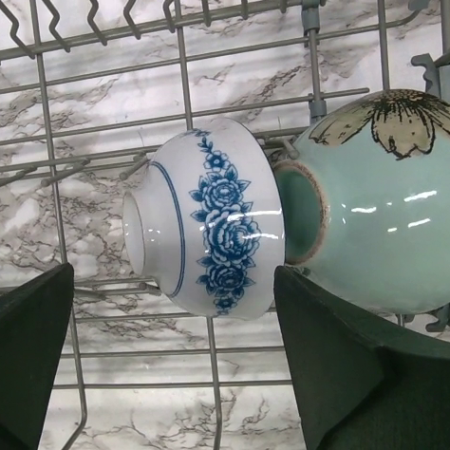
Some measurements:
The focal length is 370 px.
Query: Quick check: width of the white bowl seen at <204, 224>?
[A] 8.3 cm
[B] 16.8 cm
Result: [A]
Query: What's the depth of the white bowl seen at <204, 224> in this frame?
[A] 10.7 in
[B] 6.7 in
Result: [B]
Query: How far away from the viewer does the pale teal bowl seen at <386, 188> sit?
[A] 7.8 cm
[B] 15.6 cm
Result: [B]
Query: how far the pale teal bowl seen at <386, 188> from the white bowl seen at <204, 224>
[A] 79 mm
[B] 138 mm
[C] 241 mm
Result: [A]
